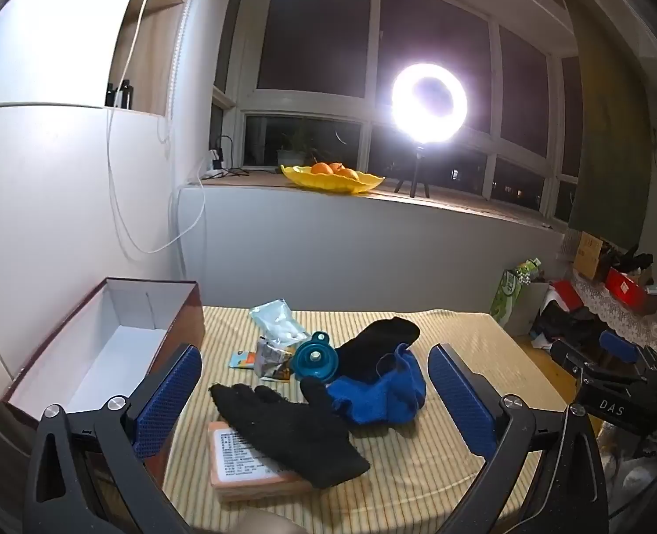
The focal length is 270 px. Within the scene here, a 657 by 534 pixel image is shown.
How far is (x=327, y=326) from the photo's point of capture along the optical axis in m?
0.482

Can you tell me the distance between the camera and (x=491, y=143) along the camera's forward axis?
1.382m

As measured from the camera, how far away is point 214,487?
164mm

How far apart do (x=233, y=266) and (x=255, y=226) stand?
0.446 feet

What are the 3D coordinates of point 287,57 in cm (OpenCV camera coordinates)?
(-19.9, -110.4, 111.0)

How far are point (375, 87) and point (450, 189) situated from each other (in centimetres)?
75.6

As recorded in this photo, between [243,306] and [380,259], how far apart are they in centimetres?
43.6

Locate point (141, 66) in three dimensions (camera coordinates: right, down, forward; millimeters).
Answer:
(-502, -555, 452)

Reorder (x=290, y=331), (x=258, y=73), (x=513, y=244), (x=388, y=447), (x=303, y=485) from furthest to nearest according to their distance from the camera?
(x=258, y=73) > (x=513, y=244) > (x=290, y=331) > (x=388, y=447) > (x=303, y=485)

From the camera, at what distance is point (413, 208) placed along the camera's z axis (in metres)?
0.742

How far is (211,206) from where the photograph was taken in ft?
2.217

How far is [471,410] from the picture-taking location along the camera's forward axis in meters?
0.071

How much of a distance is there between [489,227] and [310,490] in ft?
2.899

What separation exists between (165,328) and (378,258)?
0.590 m

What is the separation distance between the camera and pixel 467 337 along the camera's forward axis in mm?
492

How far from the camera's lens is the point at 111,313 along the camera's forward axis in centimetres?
36.2

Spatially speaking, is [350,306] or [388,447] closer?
[388,447]

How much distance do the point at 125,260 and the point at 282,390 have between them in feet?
1.327

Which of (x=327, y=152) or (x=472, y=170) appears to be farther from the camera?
(x=472, y=170)

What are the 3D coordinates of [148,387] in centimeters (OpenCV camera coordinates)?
(-5.8, 4.0, 6.8)

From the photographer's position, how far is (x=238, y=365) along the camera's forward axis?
1.194 ft

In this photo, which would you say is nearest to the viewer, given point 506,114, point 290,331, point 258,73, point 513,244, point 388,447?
point 388,447
